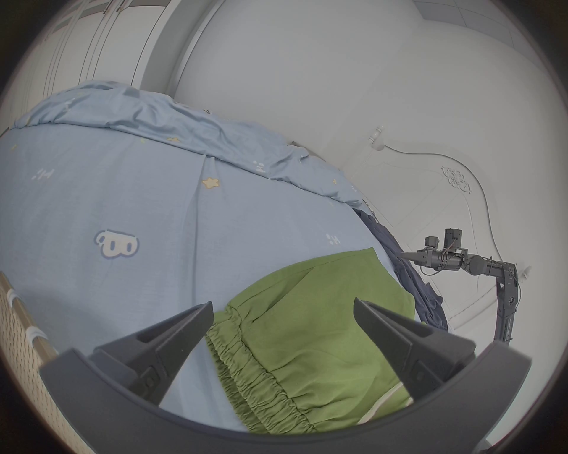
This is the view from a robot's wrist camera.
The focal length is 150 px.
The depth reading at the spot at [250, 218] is 25.8 centimetres.
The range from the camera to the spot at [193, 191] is 22.4 centimetres.
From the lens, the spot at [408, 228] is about 80.0 centimetres away.
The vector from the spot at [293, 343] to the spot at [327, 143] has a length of 182.9 centimetres.
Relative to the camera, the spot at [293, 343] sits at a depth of 12.8 centimetres.
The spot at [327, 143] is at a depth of 155.0 centimetres.
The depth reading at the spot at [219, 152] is 34.4 centimetres.
